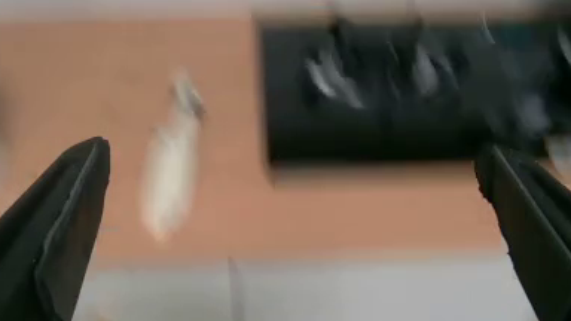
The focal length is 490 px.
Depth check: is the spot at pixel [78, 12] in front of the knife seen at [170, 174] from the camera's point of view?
no
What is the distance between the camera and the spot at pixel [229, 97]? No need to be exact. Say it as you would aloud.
six hundred thirty-eight millimetres
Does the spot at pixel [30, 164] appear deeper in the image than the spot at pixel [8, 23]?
no
